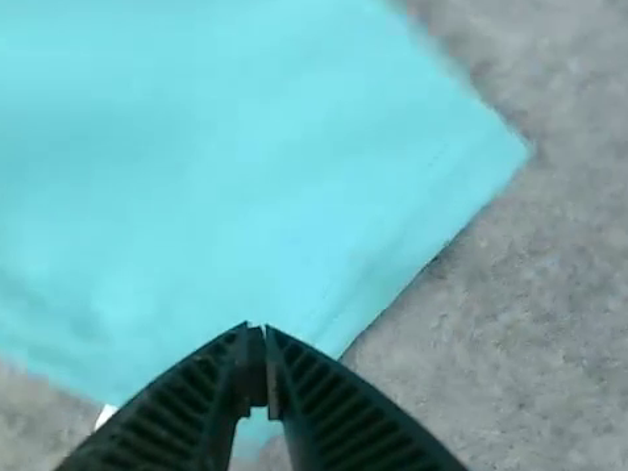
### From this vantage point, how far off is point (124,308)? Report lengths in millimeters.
about 202 mm

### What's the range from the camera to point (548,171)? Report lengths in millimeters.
about 216 mm

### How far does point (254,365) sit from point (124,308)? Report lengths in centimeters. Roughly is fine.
about 10 cm

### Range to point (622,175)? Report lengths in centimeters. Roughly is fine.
about 22 cm

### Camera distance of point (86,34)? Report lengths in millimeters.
about 180 mm

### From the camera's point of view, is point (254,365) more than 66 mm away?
yes

